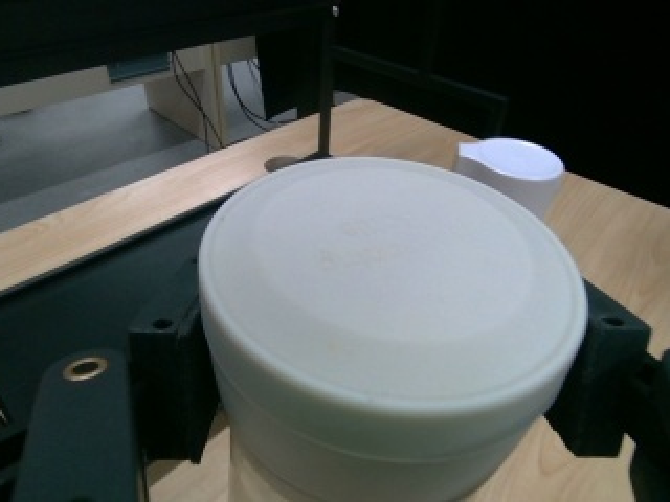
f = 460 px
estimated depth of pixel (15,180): 169.5 cm
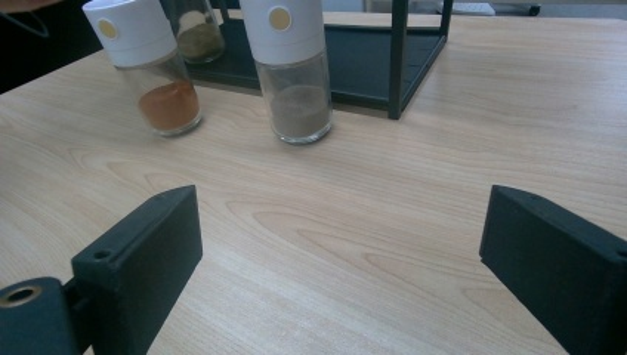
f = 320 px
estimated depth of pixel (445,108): 28.3 cm
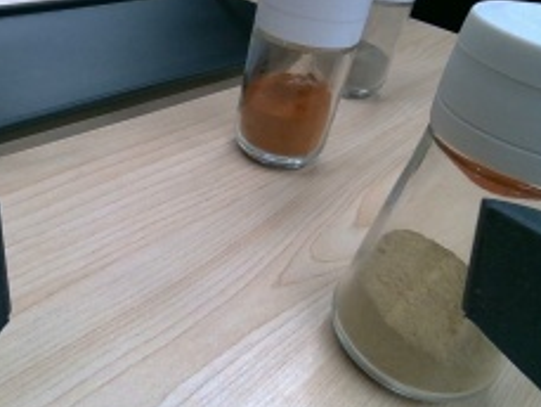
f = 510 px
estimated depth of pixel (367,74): 43.3 cm
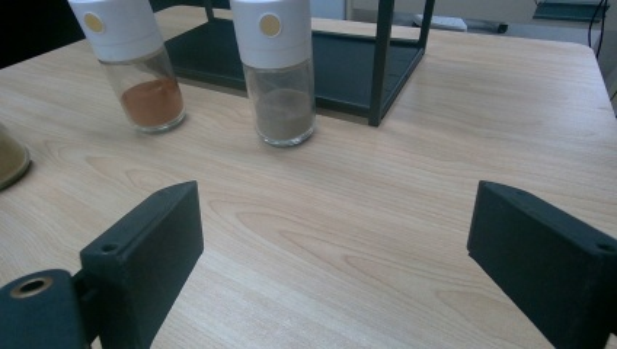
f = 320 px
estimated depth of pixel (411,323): 15.9 cm
